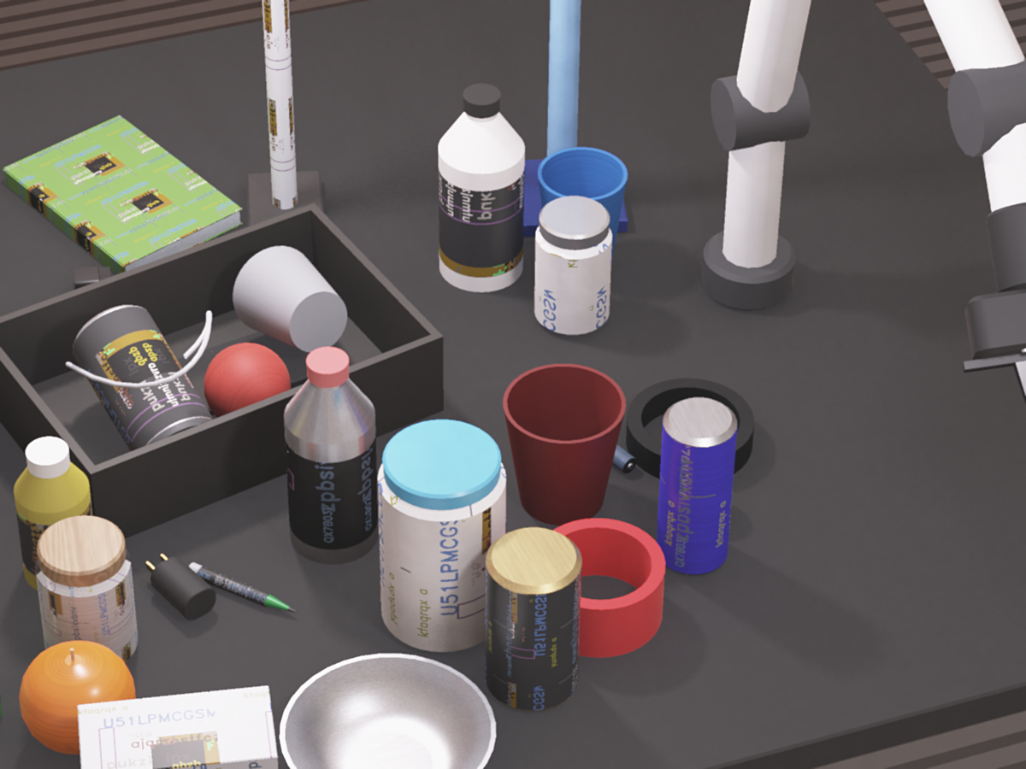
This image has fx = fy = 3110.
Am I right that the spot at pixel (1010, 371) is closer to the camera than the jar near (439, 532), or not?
no

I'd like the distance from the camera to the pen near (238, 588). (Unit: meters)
around 2.27 meters

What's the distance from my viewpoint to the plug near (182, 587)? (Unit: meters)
around 2.25 meters

